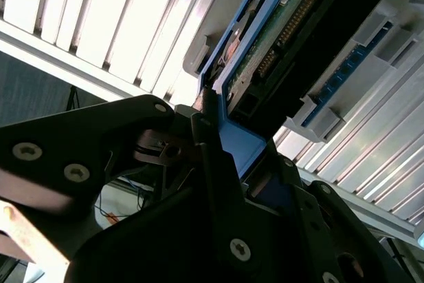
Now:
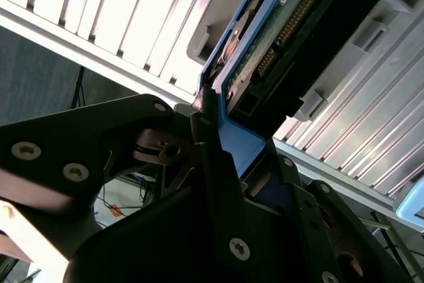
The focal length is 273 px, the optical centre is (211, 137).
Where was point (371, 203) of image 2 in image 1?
[388, 228]
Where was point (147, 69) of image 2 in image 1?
[138, 84]
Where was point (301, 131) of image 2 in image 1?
[313, 153]
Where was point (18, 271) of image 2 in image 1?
[14, 279]
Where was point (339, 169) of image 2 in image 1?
[355, 192]
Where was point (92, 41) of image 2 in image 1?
[73, 53]
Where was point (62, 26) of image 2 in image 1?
[38, 35]
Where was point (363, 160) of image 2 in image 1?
[382, 183]
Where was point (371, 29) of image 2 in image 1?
[400, 40]
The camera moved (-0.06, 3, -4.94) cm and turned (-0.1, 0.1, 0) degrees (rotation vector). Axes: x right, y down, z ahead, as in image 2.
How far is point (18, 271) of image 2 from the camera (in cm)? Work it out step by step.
Match in image 1: (14, 279)
Lens distortion: small
Without the rotation = (14, 279) rotated by (0.1, -0.1, 0) degrees = (13, 279)
Shift in y = 279 − 271 = 8 px, too small to triangulate
Estimated depth ≈ 179.7 cm
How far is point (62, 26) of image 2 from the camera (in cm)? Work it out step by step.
Match in image 1: (38, 35)
Lens distortion: small
Without the rotation = (38, 35) rotated by (0.1, -0.1, 0) degrees = (37, 34)
Shift in x = 37 − 62 = -25 px
Pixels from centre = 37 − 211 = -174 px
Depth = (focal length × move right − pixels from centre × move ahead) / shift = (273 × (-0.06) − (-174) × (-4.94)) / (-25) = (-16.38 − 859.56) / (-25) = -875.94 / (-25) = 35.0 cm
